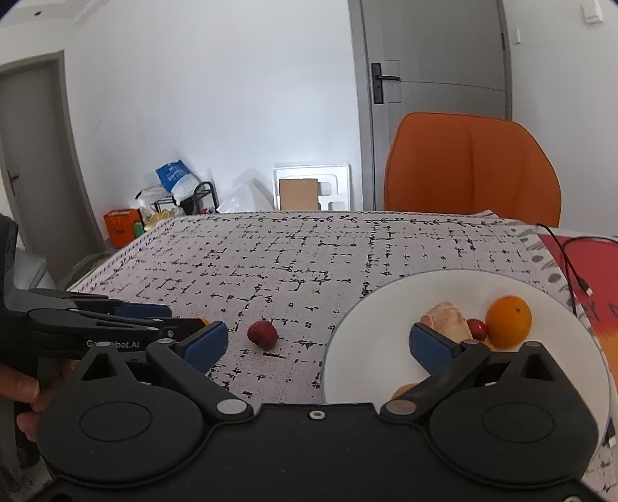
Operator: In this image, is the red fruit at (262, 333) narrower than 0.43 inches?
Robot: No
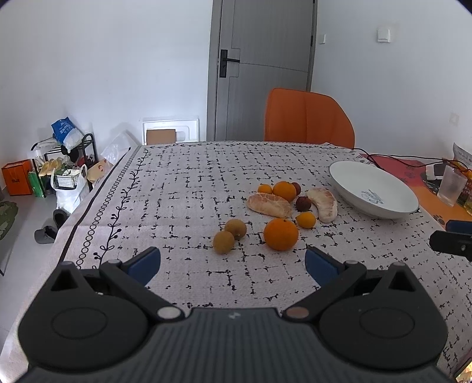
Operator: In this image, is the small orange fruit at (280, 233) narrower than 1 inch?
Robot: No
